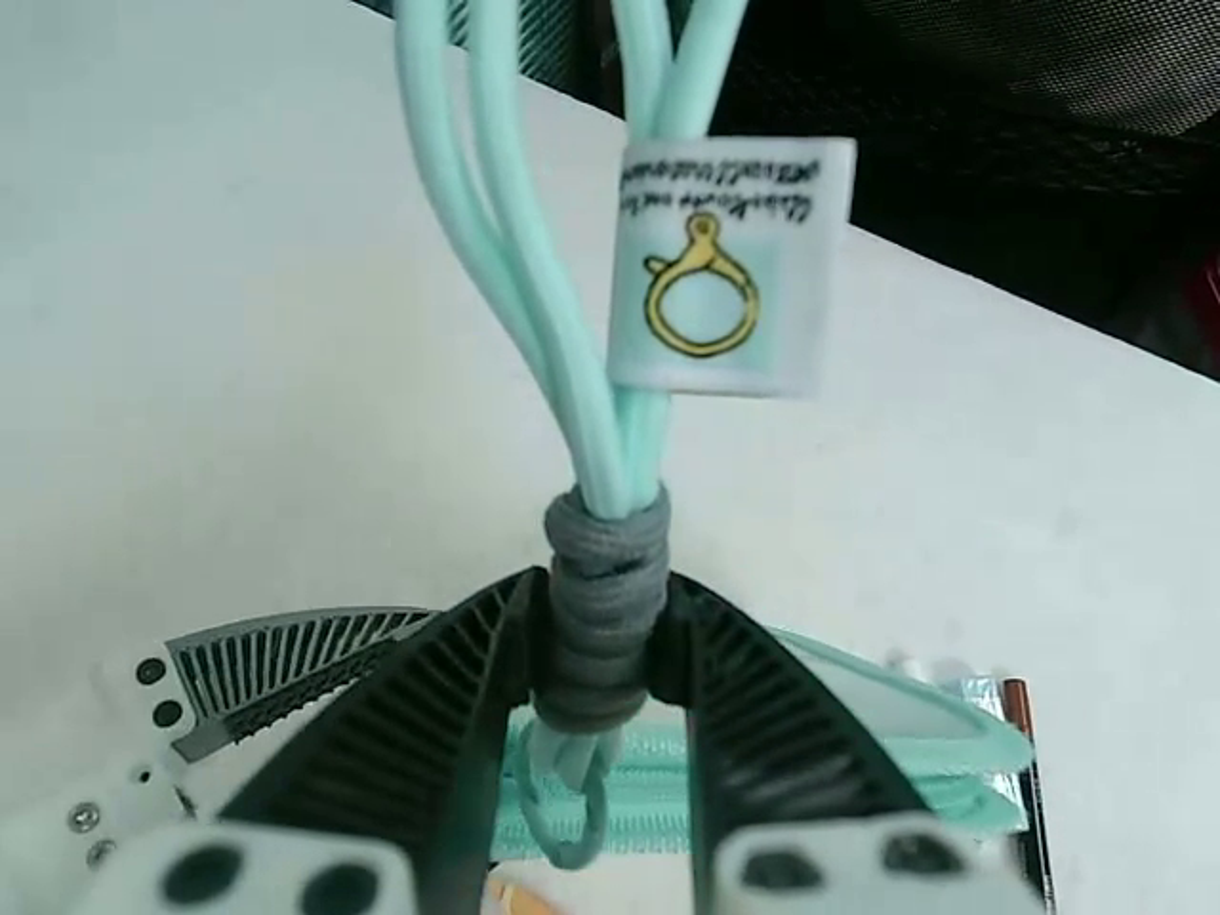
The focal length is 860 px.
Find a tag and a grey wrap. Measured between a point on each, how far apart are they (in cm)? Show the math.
Tag: pixel (731, 220), depth ≈ 10.3 cm
Grey wrap: pixel (612, 563), depth ≈ 12.1 cm
Gap in the image plane ≈ 4.6 cm
Depth gap = 12.1 − 10.3 = 1.8 cm
Straight-line distance = √(gap in the image plane² + depth gap²) = √(4.6² + 1.8²) = 4.9 cm
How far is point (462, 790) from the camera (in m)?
0.092
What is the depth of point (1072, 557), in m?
0.396
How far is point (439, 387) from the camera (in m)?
0.409
